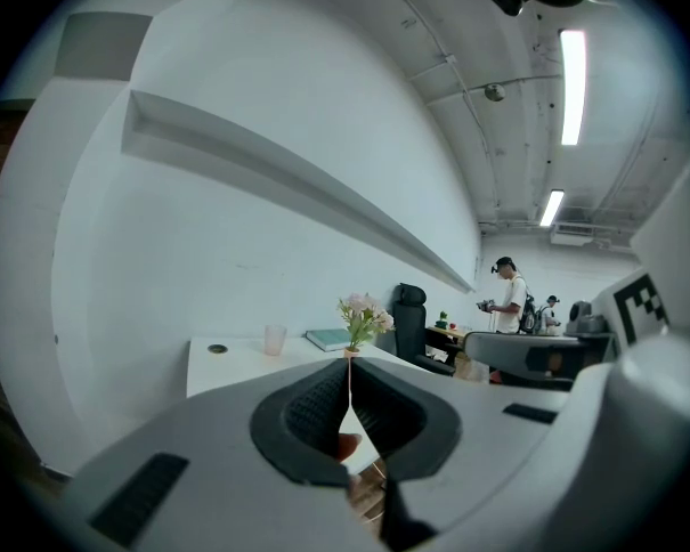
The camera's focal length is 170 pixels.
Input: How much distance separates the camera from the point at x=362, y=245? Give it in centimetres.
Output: 108.3 centimetres
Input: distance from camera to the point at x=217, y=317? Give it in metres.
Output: 0.578 metres
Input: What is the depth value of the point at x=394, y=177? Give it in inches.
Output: 38.9 inches
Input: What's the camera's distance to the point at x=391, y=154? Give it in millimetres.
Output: 961 millimetres
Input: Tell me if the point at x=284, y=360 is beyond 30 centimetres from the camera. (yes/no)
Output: yes
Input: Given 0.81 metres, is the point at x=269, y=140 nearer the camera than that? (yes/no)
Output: yes
